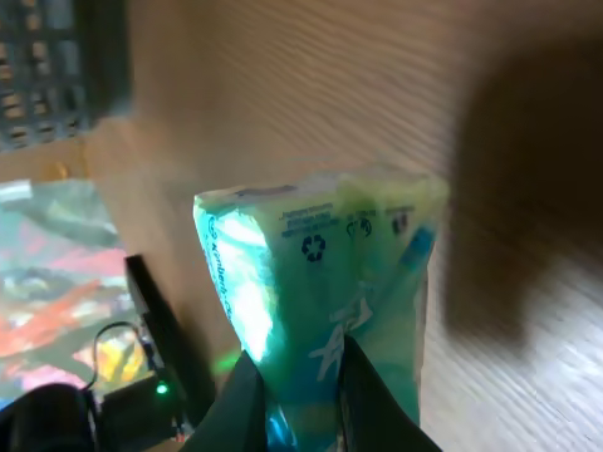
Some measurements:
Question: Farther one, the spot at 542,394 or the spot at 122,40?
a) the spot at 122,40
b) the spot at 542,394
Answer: a

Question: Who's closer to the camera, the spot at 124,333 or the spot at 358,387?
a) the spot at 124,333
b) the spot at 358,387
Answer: b

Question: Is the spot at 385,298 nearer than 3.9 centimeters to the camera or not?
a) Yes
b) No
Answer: b

